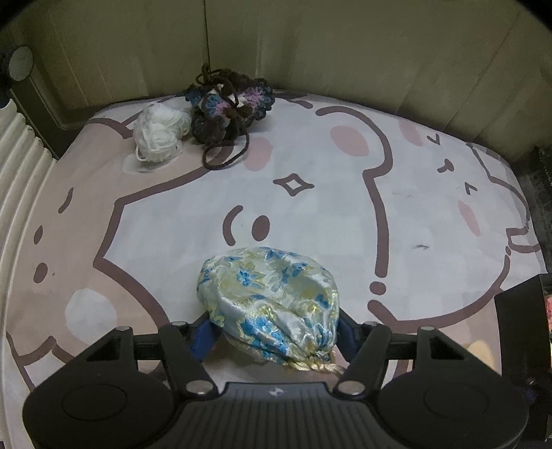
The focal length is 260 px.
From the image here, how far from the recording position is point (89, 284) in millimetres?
183

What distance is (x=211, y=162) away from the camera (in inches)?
9.33

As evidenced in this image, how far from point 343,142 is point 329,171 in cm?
5.0

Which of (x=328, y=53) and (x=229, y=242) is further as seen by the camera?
(x=328, y=53)

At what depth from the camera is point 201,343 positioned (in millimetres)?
118

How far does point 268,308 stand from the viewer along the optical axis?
4.83 inches

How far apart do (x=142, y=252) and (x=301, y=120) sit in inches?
8.51

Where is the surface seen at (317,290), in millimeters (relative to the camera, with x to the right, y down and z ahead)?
(20, 19, 129)

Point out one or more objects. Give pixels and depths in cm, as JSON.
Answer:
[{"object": "mat", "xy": [345, 207], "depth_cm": 22.9}, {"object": "floral satin pouch", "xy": [269, 300], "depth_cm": 12.6}]

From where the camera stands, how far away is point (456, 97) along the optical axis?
0.24m

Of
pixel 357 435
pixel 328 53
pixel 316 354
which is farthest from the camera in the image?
pixel 328 53

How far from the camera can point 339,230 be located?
0.22 metres

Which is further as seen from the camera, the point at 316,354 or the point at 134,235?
the point at 134,235

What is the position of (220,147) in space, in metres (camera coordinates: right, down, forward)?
(-0.057, -0.108, 0.244)

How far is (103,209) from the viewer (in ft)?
0.69

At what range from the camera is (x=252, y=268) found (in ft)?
0.45

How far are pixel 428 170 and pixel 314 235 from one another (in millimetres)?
182

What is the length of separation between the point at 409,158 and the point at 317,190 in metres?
0.14
